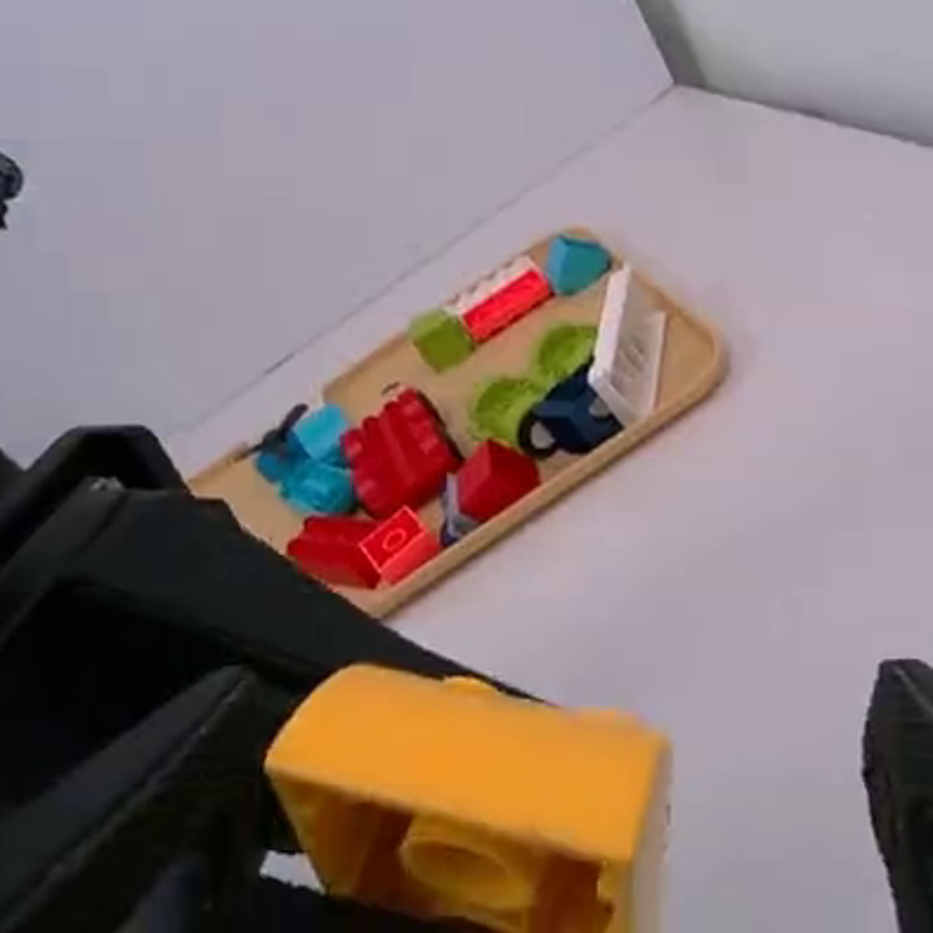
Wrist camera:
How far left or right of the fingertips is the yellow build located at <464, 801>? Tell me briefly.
Just about 0.009 m left.

